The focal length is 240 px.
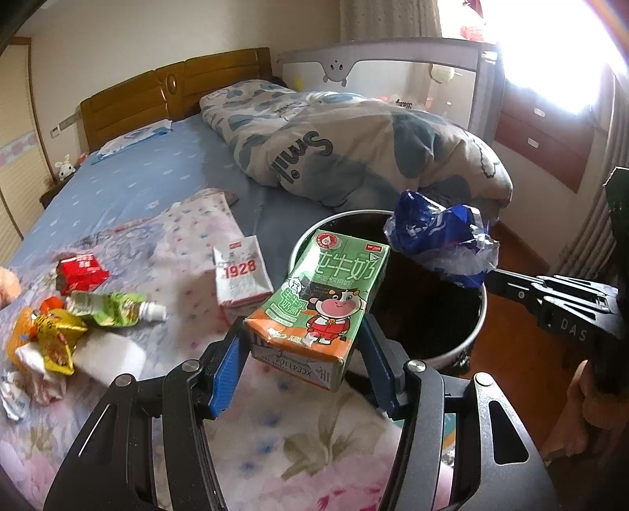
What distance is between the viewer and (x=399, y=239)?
5.77 inches

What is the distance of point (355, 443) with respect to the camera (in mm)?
124

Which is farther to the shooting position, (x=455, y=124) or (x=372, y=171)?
(x=455, y=124)

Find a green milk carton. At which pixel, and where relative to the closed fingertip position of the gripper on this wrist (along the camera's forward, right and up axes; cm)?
(320, 299), offset (-2.0, 0.9, 1.6)

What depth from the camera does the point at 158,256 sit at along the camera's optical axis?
27.6 cm

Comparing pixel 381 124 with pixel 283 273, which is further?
pixel 381 124

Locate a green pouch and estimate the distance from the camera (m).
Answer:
(114, 311), 0.182 m

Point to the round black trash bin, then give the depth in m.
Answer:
(478, 326), 0.160 m

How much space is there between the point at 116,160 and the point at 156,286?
1404 mm

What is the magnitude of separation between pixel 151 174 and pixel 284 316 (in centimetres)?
91.1

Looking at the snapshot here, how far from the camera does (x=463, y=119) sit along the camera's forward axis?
57.4 cm

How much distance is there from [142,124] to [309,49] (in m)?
1.468

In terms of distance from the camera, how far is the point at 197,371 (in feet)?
0.225

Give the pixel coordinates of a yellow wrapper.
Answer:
(55, 338)

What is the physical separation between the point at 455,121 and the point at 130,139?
198.3cm

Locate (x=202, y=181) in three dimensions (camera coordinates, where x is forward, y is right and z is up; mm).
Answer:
(630, -287, 220)

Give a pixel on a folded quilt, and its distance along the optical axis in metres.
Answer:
(354,149), 0.381 metres

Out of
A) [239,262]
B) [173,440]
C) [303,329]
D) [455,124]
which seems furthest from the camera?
[455,124]

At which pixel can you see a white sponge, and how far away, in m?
(106, 358), 0.142 m

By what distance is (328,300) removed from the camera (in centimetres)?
11.0

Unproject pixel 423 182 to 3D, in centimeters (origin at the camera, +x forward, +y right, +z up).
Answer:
(39.2, 22.2, 13.9)

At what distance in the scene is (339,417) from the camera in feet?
0.460

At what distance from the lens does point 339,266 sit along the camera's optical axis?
0.126 metres
